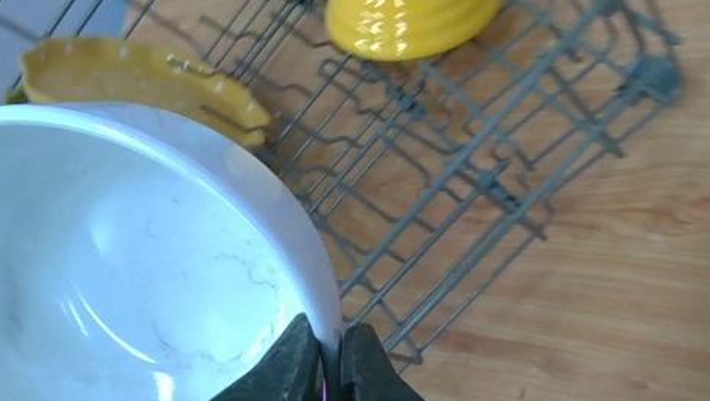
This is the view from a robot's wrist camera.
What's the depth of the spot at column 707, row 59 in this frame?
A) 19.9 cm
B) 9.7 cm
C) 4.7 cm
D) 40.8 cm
D
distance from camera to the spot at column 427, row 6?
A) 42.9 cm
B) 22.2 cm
A
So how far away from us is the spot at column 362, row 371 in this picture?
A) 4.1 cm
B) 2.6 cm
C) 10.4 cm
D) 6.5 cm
C
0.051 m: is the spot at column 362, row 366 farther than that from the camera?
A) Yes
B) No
A
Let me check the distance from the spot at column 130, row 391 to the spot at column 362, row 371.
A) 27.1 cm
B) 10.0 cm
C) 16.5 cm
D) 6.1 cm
B
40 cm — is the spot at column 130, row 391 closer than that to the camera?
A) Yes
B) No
A
